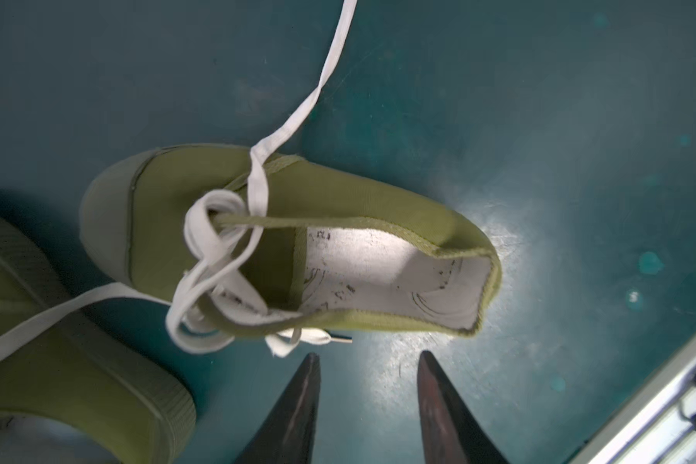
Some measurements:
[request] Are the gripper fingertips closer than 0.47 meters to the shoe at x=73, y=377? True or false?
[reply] True
